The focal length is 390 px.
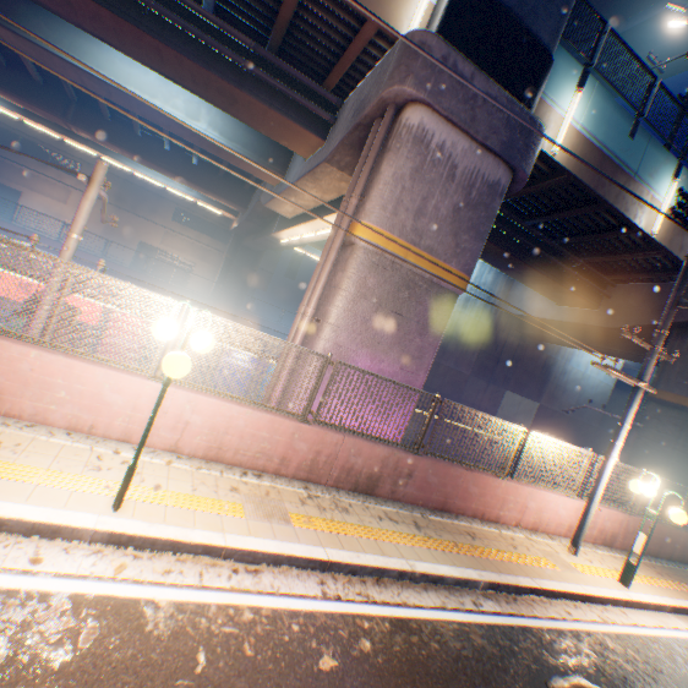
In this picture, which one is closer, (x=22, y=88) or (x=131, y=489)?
(x=131, y=489)

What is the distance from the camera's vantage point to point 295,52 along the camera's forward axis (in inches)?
414

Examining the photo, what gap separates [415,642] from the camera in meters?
4.68

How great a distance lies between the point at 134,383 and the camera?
18.7ft

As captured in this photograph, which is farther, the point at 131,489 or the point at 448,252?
the point at 448,252

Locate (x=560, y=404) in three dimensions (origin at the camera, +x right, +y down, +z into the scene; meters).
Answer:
(13.89, 3.84, 25.56)

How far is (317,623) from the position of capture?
4.33 meters

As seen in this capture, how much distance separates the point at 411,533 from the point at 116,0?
44.8 feet

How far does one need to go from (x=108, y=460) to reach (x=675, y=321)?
1825 cm

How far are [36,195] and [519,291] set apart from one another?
152ft

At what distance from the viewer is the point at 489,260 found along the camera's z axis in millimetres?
16716

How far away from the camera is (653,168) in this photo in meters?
12.2

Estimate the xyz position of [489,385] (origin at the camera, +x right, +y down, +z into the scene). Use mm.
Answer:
(8436, 2340, 23020)

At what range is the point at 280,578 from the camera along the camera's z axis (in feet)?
15.6

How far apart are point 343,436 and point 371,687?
12.1 feet

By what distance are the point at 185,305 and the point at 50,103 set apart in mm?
25203

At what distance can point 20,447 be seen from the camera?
15.7 ft

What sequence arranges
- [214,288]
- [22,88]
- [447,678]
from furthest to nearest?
[214,288]
[22,88]
[447,678]

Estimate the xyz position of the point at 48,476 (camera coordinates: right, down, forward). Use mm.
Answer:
(-3347, 1494, 4480)

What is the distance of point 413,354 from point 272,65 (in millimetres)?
9033

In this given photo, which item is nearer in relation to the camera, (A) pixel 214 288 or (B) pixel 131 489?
(B) pixel 131 489

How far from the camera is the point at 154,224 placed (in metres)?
43.5

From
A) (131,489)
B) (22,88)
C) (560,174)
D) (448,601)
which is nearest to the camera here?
(131,489)
